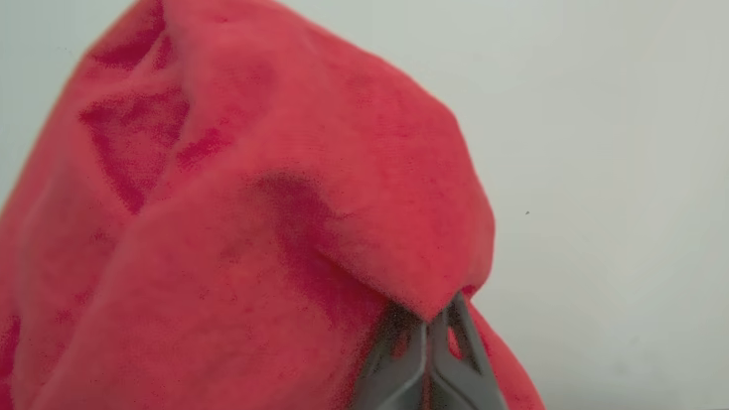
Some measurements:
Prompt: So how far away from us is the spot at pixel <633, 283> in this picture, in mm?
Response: 688

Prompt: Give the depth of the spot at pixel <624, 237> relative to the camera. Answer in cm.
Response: 66.7

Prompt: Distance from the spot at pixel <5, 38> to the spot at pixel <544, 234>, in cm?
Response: 63.1

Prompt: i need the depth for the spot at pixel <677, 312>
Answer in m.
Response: 0.711

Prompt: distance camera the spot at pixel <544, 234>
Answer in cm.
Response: 65.4

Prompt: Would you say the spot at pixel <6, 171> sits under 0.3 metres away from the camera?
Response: Nope.

